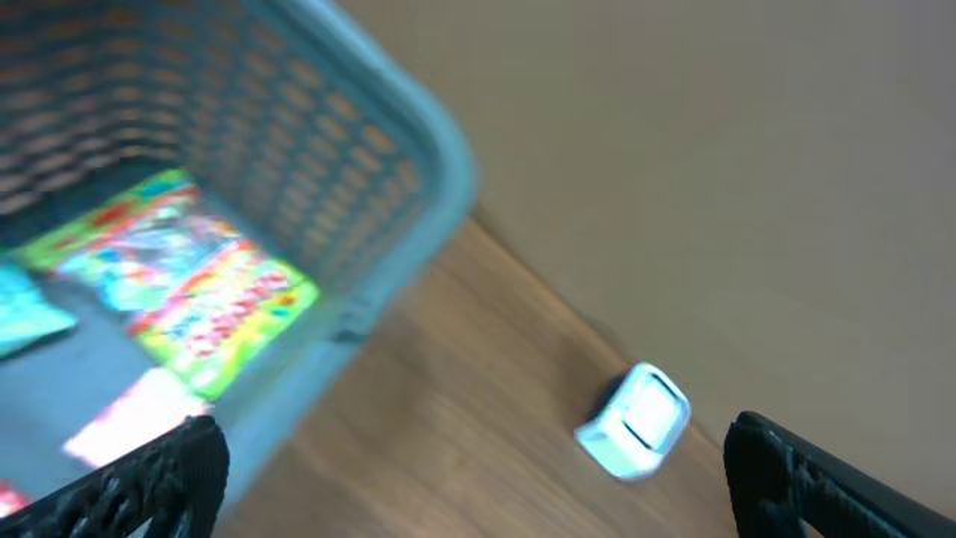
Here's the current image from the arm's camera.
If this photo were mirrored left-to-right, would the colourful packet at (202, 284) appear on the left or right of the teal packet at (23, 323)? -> Left
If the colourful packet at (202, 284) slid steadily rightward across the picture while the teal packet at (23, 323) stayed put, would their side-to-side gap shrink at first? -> No
